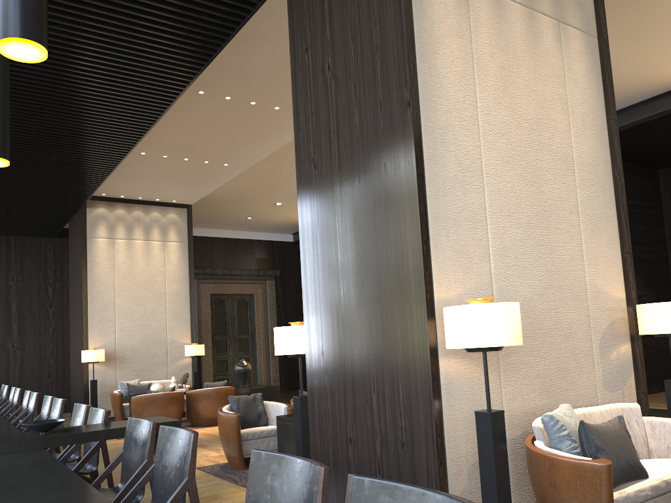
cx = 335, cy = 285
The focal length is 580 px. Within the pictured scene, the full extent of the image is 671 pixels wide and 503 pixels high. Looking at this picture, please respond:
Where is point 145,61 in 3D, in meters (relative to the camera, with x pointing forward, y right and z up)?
(5.57, -1.82, 2.15)

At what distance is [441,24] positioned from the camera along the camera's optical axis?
11.3 ft

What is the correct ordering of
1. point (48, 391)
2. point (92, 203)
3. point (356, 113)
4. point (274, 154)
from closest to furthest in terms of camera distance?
point (356, 113) → point (274, 154) → point (92, 203) → point (48, 391)

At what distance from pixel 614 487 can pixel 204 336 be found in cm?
1285

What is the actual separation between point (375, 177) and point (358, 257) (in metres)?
0.49

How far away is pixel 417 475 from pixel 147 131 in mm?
5743

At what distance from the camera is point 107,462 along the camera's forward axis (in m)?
3.73

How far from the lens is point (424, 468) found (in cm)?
308

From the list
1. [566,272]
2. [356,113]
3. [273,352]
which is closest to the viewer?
[356,113]

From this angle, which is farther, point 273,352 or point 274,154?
point 273,352

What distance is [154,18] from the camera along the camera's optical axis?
4800mm

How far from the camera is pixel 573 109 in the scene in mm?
4142

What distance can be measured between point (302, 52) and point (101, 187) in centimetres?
730

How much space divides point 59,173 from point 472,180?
7.29 meters

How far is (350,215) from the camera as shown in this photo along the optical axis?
3.66 metres

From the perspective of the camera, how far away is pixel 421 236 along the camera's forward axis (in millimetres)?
3123

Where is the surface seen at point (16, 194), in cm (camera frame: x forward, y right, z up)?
(963, -531, 151)

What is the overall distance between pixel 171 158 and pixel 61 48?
3.82 m

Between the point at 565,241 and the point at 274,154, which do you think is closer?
the point at 565,241

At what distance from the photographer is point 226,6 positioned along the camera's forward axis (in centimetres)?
471

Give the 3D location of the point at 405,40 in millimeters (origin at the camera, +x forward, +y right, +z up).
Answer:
(3244, 390, 1370)

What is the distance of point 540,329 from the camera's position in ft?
12.0

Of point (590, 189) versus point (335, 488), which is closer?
point (335, 488)
